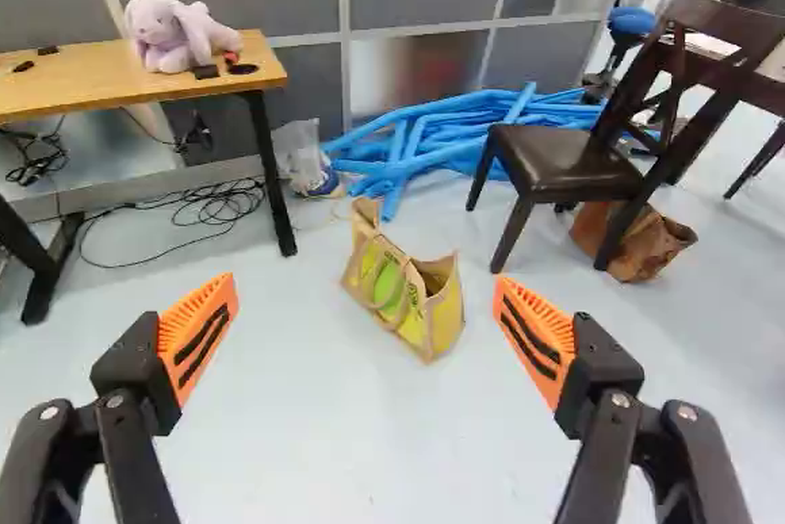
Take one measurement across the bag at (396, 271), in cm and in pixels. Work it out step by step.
Actual size ≈ 45.7 cm
Opposite edges: (353, 235), (462, 325)
Size in the image = √((462 - 353)² + (325 - 235)²) = 141 px
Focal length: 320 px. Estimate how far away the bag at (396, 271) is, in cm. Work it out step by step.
Distance = focal length × actual size / size in the image = 320 × 45.7 / 141 = 103.7 cm
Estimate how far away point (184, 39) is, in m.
0.868
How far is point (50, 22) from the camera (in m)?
1.044
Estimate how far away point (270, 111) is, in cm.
152.5
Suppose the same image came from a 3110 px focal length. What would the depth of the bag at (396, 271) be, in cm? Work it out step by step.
Distance = focal length × actual size / size in the image = 3110 × 45.7 / 141 = 1008.0 cm
